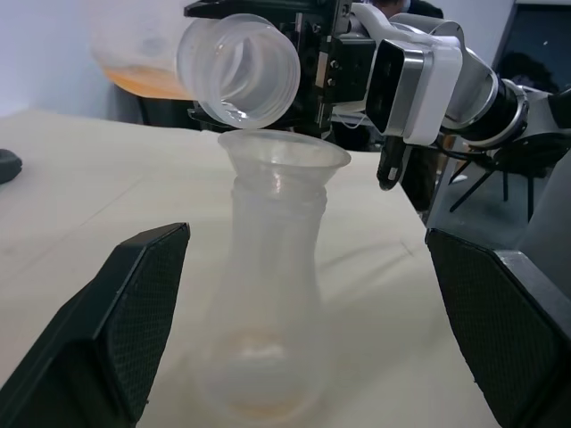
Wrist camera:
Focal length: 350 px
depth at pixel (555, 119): 307mm
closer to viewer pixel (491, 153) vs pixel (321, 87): pixel (321, 87)
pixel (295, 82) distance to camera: 159mm
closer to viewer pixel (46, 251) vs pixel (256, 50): pixel (256, 50)
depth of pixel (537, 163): 329mm
